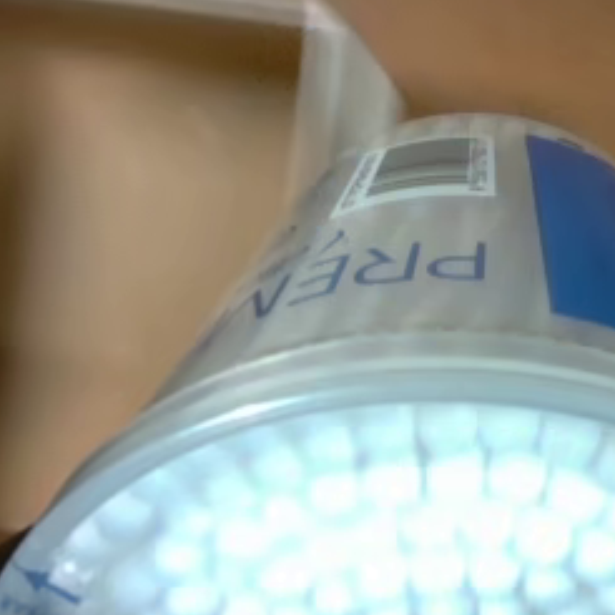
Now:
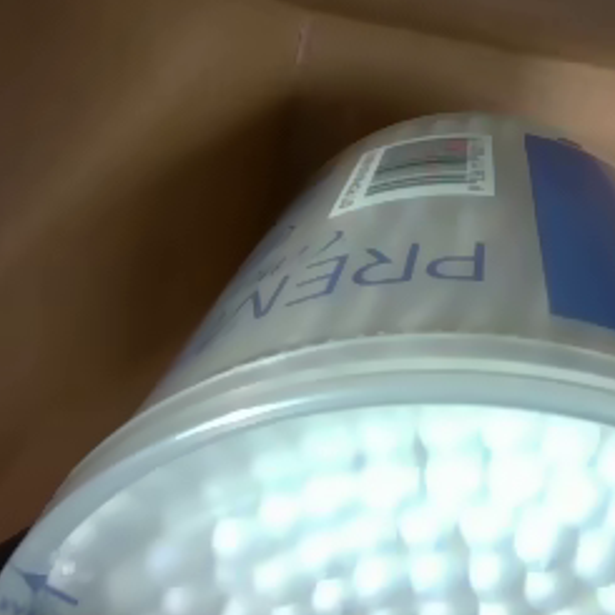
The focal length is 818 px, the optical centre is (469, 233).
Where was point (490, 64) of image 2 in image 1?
[14, 60]
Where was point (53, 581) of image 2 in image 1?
on the gripper
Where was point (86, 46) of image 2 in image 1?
out of view
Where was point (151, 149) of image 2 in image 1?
out of view
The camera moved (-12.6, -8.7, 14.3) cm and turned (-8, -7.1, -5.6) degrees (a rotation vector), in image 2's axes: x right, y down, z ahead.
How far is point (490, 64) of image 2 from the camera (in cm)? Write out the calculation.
Same point in image 1: (14, 60)
Lens distortion: small
With the camera's turn undone = (14, 60) rotated by (8, 7.1, 5.6) degrees = (146, -89)
Parallax in x = 146 − 490 = -344 px
Pixels from centre = 146 − 469 = -323 px
Depth = (focal length × move right − pixels from centre × move ahead) / parallax = (818 × (-12.6) − (-323) × 14.3) / (-344) = (-10306.8 − (-4618.9)) / (-344) = -5687.9 / (-344) = 16.5 cm
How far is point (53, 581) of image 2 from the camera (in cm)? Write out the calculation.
Same point in image 1: it moves with the camera, so can't triangulate
Depth by eye ≈ 6.3 cm
